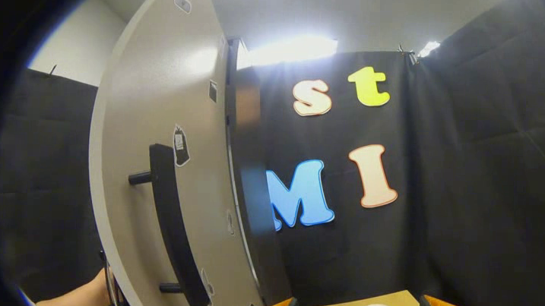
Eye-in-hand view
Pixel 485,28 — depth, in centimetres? About 58.9 cm.
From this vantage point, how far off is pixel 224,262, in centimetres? About 32.5 cm.
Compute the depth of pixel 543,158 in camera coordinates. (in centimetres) About 35.6 cm.
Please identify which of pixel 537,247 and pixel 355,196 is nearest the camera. Pixel 537,247.
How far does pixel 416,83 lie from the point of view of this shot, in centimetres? About 102.9 cm.
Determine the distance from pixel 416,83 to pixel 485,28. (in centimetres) About 50.0 cm.
